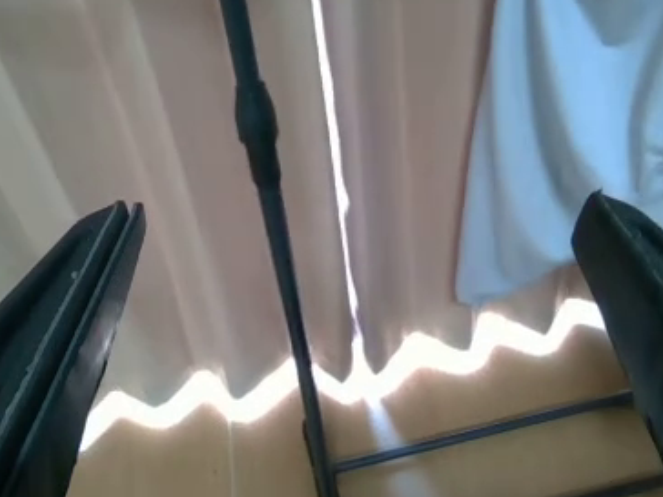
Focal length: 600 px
**distance from camera to pixel 631,46 (cm)? A rough figure will do.**
It's about 62 centimeters away.

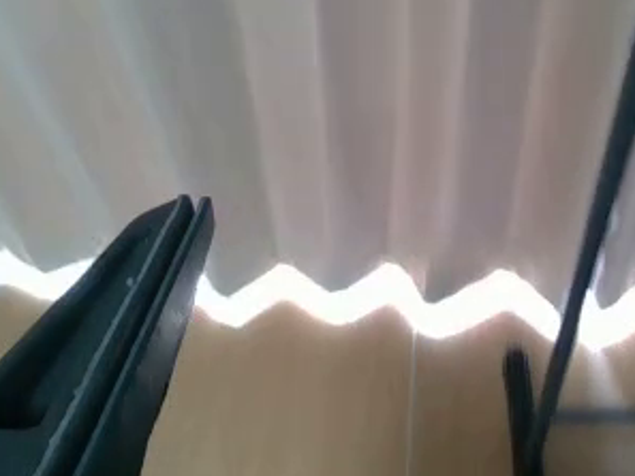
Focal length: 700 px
**distance from camera to pixel 84,218 (cm)? A rough figure will do.**
It's about 114 centimeters away.

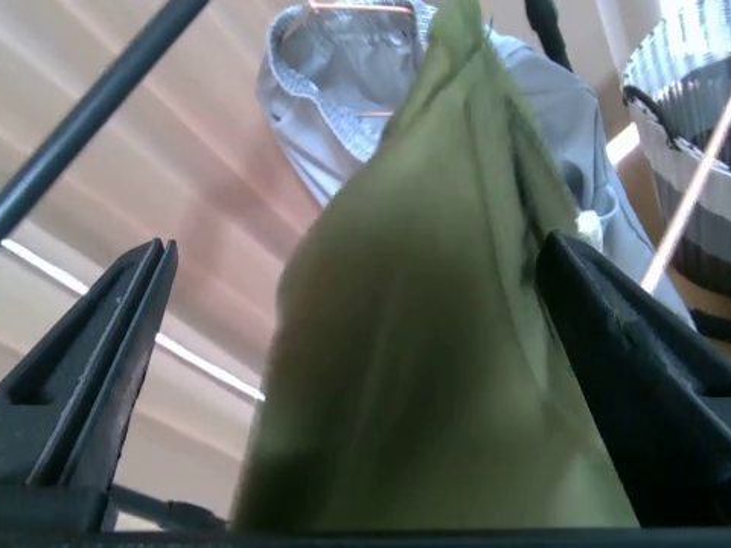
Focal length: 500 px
**distance from camera to pixel 661,169 (cm)? A rough figure will do.**
It's about 91 centimeters away.

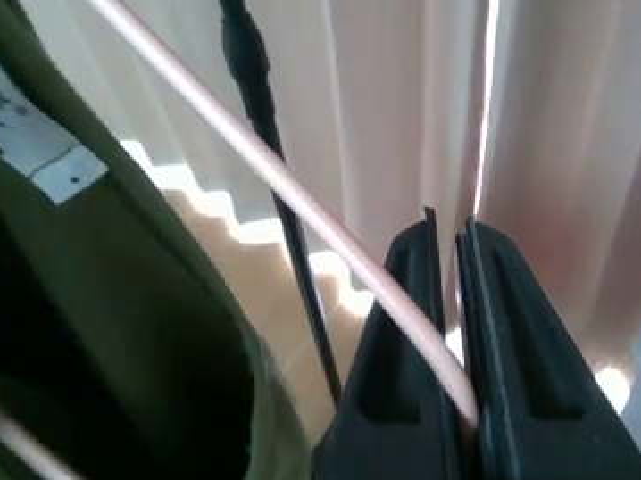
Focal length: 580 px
**distance from camera to pixel 422,197 (cm)? A rough figure will do.**
It's about 90 centimeters away.

